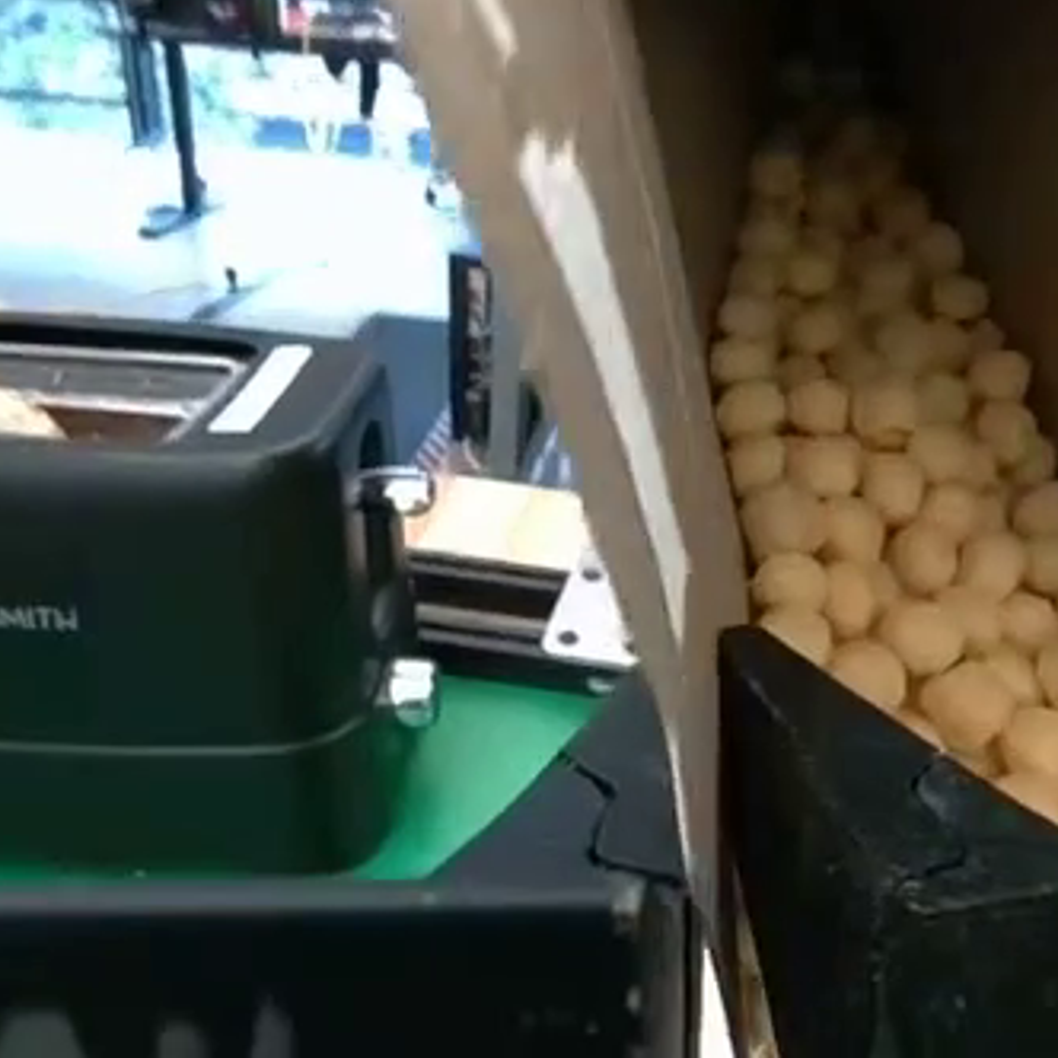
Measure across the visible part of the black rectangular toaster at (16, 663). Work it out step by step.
Physical size ≈ 19.0 cm
Edge pixels: (7, 854), (34, 316)
Size in the image = √((34 − 7)² + (854 − 316)²) = 539 px
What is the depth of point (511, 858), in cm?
6.0
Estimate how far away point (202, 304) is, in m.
3.180
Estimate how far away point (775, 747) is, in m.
0.080
